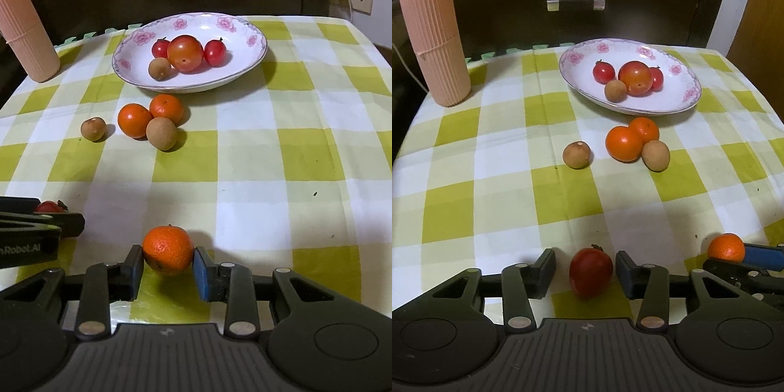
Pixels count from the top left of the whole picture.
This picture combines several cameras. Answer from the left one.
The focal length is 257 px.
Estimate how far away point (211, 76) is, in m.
0.26
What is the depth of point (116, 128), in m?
0.26
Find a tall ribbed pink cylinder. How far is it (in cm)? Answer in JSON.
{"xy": [21, 28], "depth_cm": 25.4}
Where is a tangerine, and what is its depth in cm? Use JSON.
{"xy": [168, 249], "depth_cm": 13.2}
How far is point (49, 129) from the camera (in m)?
0.28
